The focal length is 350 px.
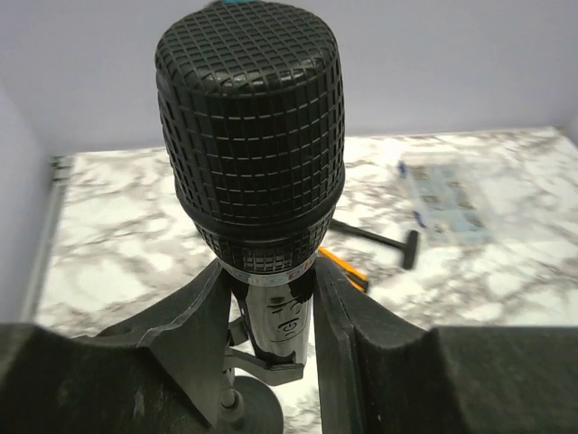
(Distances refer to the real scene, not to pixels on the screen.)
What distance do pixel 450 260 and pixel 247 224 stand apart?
23.47 inches

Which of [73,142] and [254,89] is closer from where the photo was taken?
[254,89]

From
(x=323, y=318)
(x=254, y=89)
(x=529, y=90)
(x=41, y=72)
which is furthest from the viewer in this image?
(x=529, y=90)

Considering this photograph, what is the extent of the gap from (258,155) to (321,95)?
18mm

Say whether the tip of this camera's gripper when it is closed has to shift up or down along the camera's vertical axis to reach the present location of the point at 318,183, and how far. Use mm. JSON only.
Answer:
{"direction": "up", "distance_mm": 28}

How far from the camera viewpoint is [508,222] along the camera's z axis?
26.45 inches

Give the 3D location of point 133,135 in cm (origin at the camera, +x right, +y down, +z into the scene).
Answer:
(-30.5, -16.6, 67.7)

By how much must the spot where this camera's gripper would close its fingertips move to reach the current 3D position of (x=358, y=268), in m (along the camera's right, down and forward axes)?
(0.115, 0.059, 0.431)

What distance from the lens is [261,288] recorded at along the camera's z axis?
0.121 meters

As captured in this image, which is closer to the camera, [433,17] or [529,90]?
[433,17]

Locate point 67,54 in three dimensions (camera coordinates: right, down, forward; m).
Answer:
(-0.345, -0.256, 0.538)

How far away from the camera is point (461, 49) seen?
0.660 m

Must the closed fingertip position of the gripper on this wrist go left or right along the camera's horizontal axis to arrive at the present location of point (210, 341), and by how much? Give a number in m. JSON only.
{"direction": "left", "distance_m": 0.017}

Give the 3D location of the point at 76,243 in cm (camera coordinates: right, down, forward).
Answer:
(-34.2, 3.5, 55.7)

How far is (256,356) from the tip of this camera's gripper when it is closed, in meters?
0.060

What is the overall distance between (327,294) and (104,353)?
66 mm

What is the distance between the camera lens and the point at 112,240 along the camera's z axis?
568mm

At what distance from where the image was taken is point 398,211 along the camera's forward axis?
0.662 meters

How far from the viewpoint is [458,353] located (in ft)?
0.107

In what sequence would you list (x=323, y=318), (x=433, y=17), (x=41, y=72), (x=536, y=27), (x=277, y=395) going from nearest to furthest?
(x=323, y=318) → (x=277, y=395) → (x=41, y=72) → (x=433, y=17) → (x=536, y=27)

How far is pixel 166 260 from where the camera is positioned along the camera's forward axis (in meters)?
0.555

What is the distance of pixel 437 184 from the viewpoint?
700 millimetres

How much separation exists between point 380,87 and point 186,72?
70.1 cm

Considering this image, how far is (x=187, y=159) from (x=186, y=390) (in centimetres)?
5.2

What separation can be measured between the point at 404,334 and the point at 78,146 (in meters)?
0.759

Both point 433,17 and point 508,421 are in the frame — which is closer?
point 508,421

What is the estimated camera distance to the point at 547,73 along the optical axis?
74.8cm
